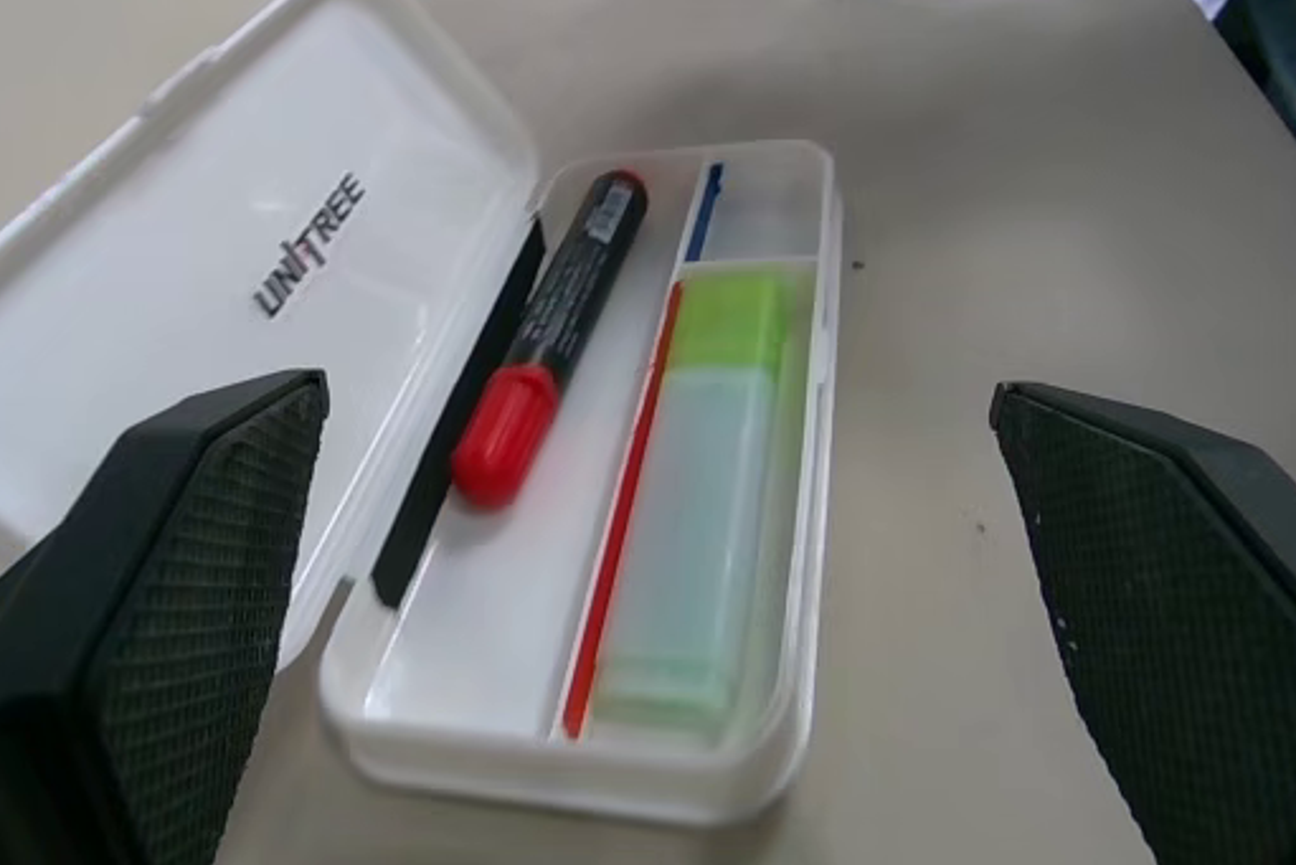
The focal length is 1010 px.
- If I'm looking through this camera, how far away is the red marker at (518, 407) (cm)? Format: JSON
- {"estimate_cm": 24}
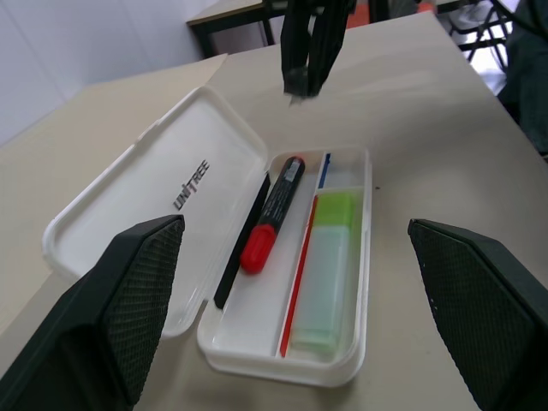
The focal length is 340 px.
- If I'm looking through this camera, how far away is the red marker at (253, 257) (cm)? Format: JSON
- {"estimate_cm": 23}
